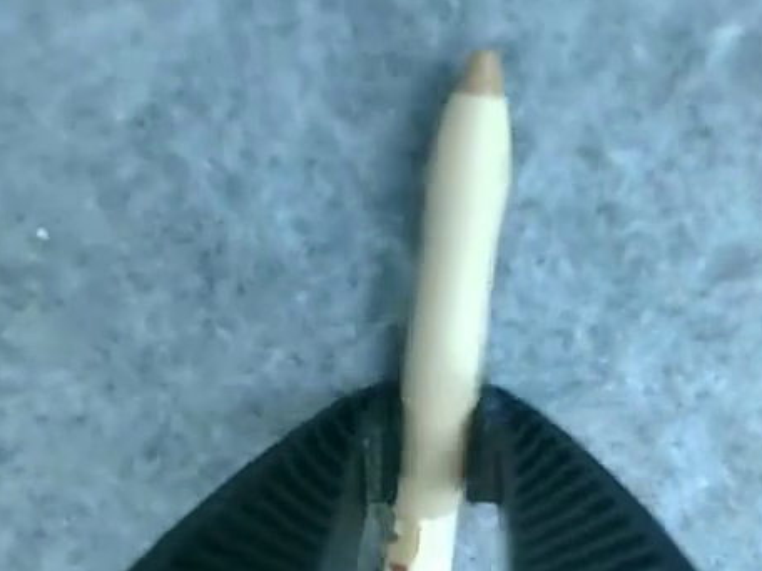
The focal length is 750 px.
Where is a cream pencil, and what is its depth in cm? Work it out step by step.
Position in the image: (463, 221)
Edge pixels: (405, 354), (481, 364)
Size in pixels = √((481 − 405)² + (364 − 354)²) = 77 px
Real size ≈ 1.1 cm
Depth = focal length × real size / size in pixels = 750 × 1.1 / 77 = 10.7 cm
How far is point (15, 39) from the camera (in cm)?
9.9
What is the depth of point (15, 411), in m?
0.116
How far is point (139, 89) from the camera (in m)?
0.101
